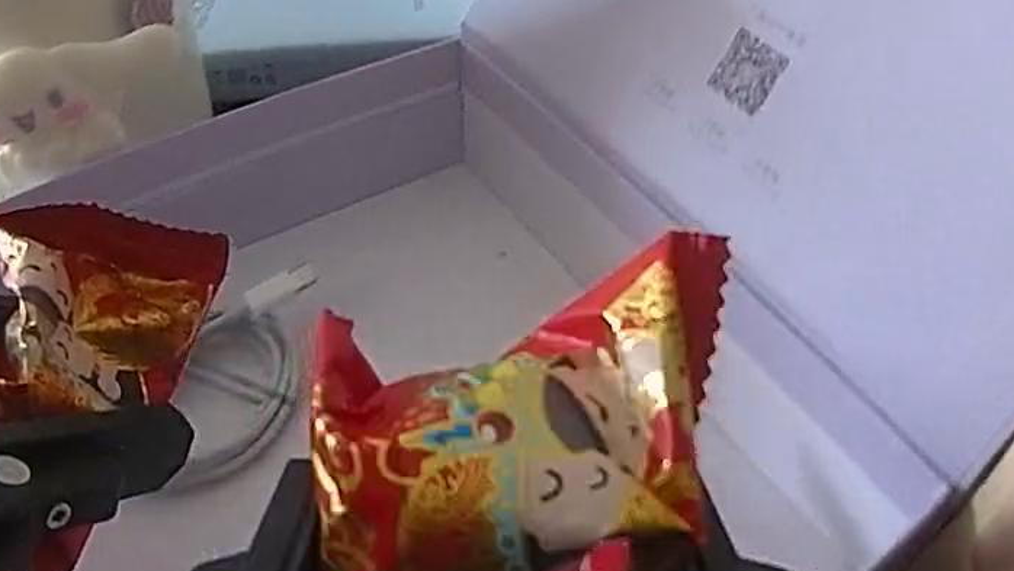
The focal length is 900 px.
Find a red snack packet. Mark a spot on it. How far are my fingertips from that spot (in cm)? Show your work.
Where the fingertips would meet: pixel (495, 496), depth ≈ 12.9 cm
Red snack packet: pixel (456, 487), depth ≈ 9.0 cm
Forward = object depth - fingertip depth = 9.0 - 12.9 = -3.9 cm
Right of the fingertips ≈ -0.4 cm
Down from the fingertips ≈ -1.2 cm
Straight-line distance = sqrt(forward^2 + right^2 + down^2) = sqrt((-3.9)^2 + (-0.4)^2 + (-1.2)^2) = 4.1 cm
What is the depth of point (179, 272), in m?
0.17
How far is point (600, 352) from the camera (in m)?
0.10
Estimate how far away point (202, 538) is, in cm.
23.1
